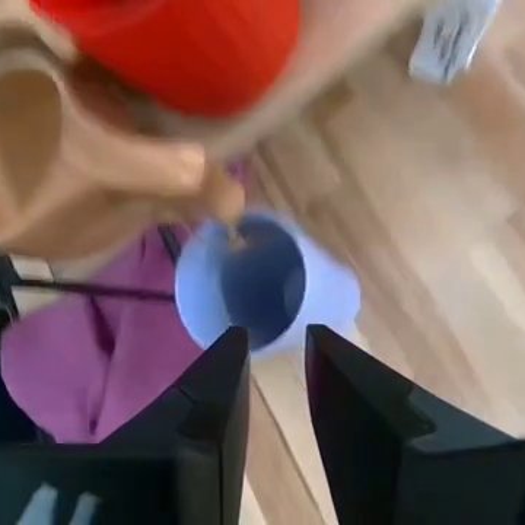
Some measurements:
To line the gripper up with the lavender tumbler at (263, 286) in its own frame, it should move 1 centimeter right and 6 centimeters down.
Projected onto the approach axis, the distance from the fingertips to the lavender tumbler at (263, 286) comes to 17 centimeters.
